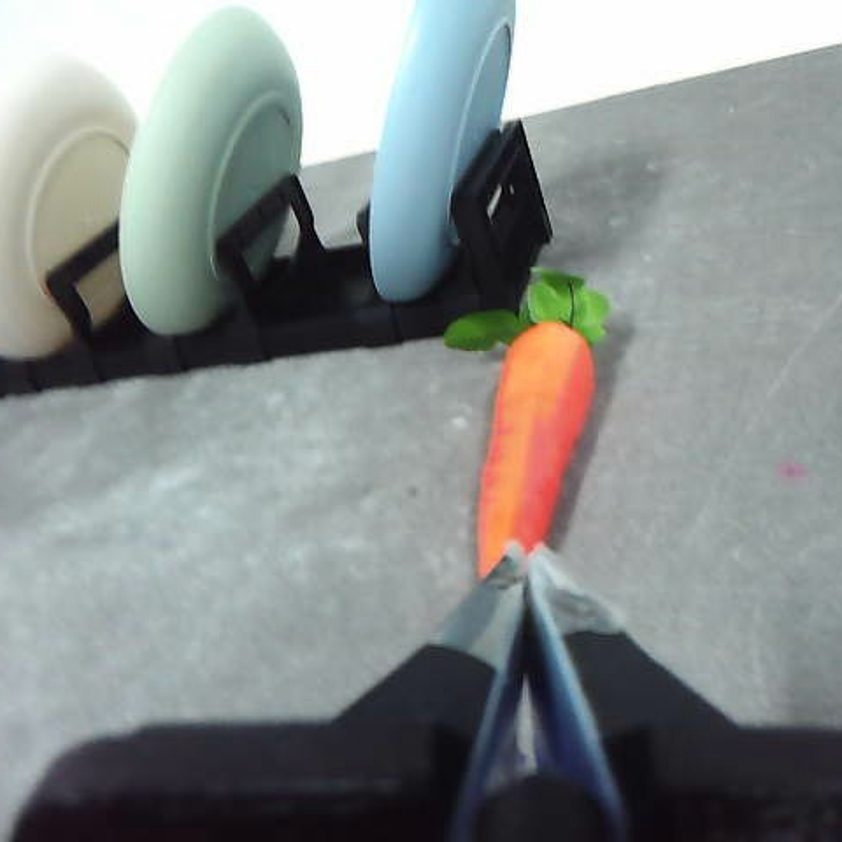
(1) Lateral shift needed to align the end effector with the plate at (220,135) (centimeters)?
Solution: 15.8 centimeters to the left
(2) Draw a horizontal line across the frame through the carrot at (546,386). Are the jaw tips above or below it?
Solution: below
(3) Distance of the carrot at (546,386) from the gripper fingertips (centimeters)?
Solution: roughly 19.9 centimeters
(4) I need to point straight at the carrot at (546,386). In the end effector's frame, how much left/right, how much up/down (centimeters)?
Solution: 0.8 centimeters to the right, 3.4 centimeters down
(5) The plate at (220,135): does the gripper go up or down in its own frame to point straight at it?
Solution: up
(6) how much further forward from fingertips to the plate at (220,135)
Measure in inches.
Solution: roughly 12.6 inches
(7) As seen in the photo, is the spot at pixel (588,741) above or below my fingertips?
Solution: below
